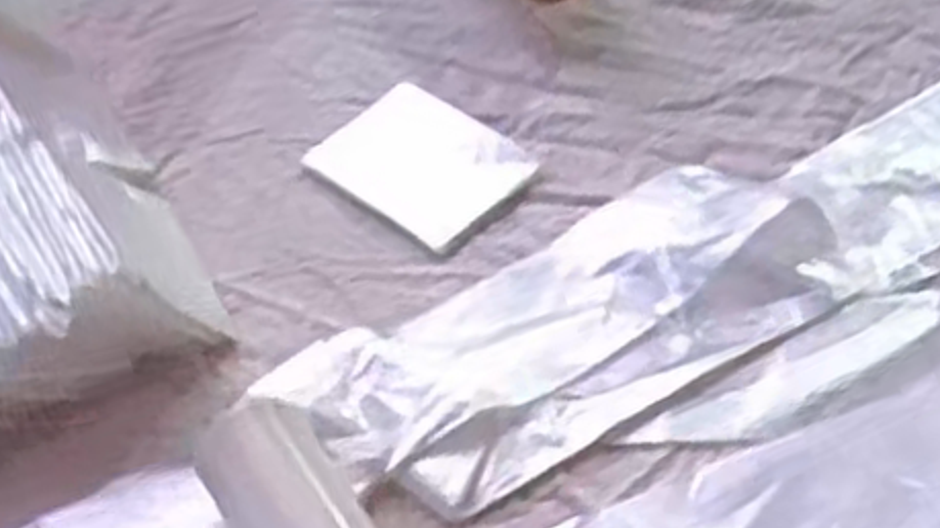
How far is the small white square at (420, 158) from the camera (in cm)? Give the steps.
Endpoints: (302, 158), (539, 165)
Real size ≈ 9.8 cm
Apparent size = √((539 − 302)² + (165 − 158)²) = 237 px
Focal length ≈ 1340 px
Depth = focal length × real size ÷ apparent size = 1340 × 9.8 ÷ 237 = 55.4 cm
